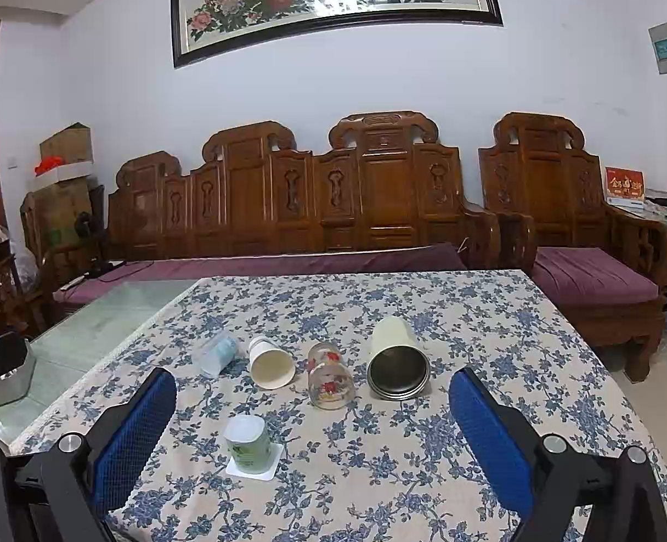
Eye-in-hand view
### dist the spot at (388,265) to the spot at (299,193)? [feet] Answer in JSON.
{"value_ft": 1.9}

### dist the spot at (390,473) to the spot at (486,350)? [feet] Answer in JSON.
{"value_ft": 1.0}

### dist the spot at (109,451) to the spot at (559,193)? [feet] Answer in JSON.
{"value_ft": 5.9}

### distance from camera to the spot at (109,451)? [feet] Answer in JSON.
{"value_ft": 0.2}

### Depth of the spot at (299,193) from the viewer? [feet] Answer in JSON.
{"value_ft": 5.3}

